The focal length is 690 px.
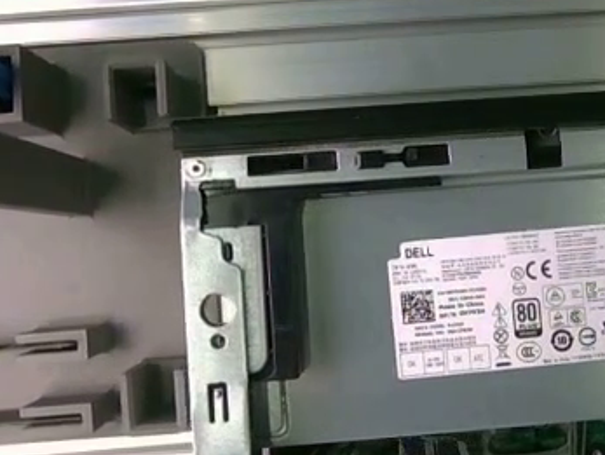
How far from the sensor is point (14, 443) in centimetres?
38.0

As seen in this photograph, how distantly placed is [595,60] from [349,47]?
0.447ft

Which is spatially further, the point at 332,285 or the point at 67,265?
the point at 67,265

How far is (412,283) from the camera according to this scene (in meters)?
0.213

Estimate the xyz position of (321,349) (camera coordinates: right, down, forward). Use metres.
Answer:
(0.006, 0.038, 0.216)

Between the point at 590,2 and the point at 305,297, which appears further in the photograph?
the point at 590,2

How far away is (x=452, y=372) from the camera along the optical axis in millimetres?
212

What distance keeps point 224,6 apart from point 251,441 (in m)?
0.257

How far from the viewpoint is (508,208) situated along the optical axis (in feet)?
0.691

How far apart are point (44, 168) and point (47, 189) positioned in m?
0.010

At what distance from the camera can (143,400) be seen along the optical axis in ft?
1.143

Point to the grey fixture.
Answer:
(40, 215)

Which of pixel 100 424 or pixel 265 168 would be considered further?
pixel 100 424

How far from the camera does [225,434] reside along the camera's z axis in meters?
0.203

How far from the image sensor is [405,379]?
21.3 cm

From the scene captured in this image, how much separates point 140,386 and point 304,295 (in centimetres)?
16.6

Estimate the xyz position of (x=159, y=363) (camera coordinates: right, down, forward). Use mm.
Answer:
(-73, 70, 370)

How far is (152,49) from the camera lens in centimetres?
37.9
